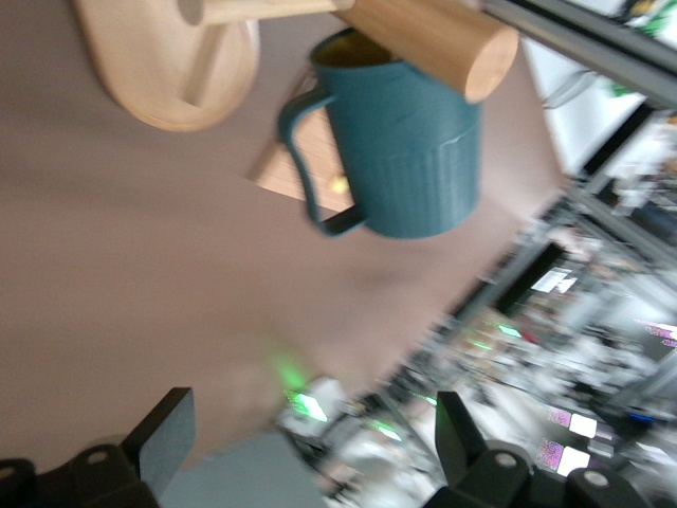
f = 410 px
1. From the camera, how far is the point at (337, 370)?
131.6 centimeters
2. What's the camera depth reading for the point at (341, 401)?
124.6 centimeters
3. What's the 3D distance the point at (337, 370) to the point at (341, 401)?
10.3 centimeters
